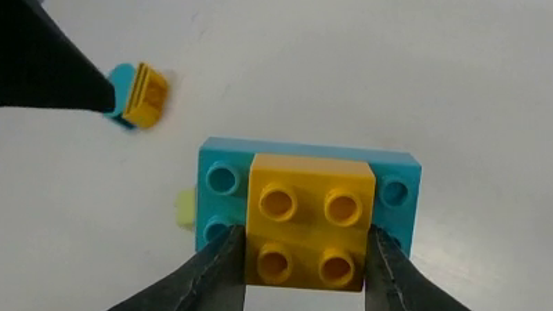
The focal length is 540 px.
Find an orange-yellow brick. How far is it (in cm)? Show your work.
Location: (308, 205)
Edges: (246, 217), (369, 227)
Apparent span = √((369 − 246)² + (227 − 217)²) = 123 px
True span ≈ 3.1 cm
Depth = focal length × true span ÷ apparent span = 540 × 3.1 ÷ 123 = 13.6 cm
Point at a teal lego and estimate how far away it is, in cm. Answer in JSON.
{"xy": [226, 156], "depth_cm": 14.9}
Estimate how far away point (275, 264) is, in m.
0.141
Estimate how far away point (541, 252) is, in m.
0.368
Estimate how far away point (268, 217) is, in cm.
13.5
